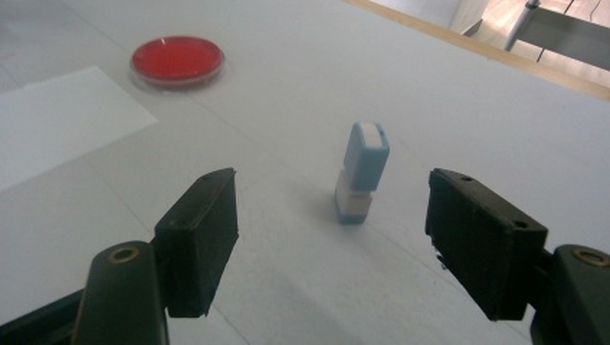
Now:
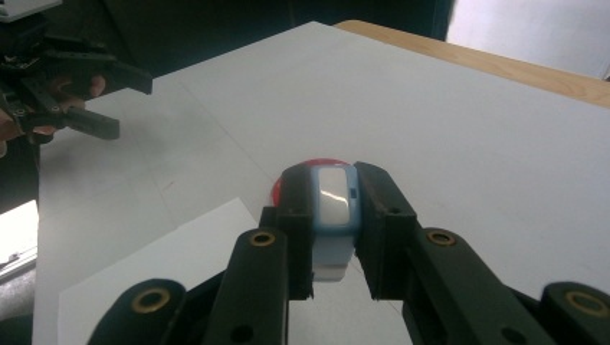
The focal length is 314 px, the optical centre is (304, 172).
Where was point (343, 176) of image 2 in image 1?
moved
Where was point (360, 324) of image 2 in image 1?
[208, 140]
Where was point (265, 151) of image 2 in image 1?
[127, 35]
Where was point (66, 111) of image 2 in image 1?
out of view
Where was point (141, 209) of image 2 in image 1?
out of view
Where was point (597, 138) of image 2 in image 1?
[398, 42]
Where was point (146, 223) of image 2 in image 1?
out of view
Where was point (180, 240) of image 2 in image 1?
[28, 96]
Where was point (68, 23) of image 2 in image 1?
out of view
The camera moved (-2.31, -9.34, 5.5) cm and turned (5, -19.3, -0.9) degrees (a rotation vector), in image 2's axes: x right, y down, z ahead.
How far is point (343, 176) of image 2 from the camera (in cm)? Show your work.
Match in image 1: it moved, so can't triangulate
Depth ≈ 9.4 cm
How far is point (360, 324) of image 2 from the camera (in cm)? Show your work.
Match in image 1: (208, 140)
Lens distortion: small
With the camera's turn undone = (208, 140) rotated by (-5, 19.3, 0.9) degrees = (317, 168)
Parallax in y = 168 − 324 = -156 px
Pixels from centre = 168 − 172 = -4 px
Depth = (focal length × move down − pixels from centre × move ahead) ÷ parallax = (314 × (-9.34) − (-4) × 5.5) ÷ (-156) = (-2932.76 − (-22)) ÷ (-156) = -2910.76 ÷ (-156) = 18.7 cm
